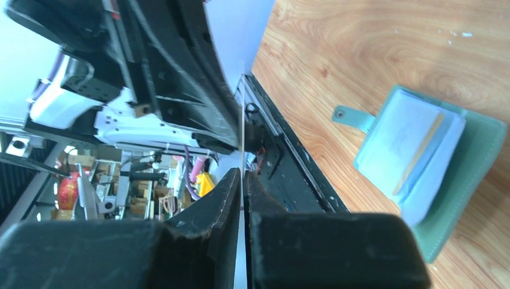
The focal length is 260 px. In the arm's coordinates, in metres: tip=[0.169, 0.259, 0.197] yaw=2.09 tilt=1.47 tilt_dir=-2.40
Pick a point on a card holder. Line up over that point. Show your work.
Card holder: at (484, 135)
Spot straight below the gripper: (419, 199)
Error right in the image: about 0.053 m
Error up in the image: about 0.036 m
Image right, in the arm's axes = (cos(yaw), sin(yaw)) = (cos(2.09), sin(2.09)) = (-0.496, 0.868)
Image up, in the arm's axes = (-sin(yaw), cos(yaw)) = (-0.868, -0.496)
Move = error right * image right + error up * image up = 0.053 * (-0.496, 0.868) + 0.036 * (-0.868, -0.496) = (-0.058, 0.028) m
New position = tip + move = (0.169, 0.259) + (-0.058, 0.028) = (0.111, 0.287) m
Length of the move = sqrt((-0.058)^2 + 0.028^2) = 0.064 m
Lined up before the move (within 0.02 m)? 0.064 >= 0.02, so no
